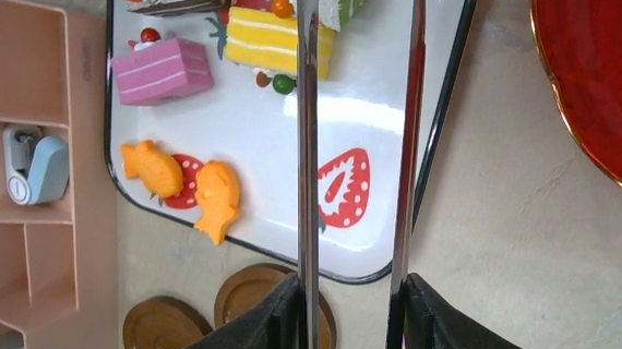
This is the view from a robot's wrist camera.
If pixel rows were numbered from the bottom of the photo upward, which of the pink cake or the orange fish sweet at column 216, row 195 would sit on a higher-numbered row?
the pink cake
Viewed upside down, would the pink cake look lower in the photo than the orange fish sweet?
yes
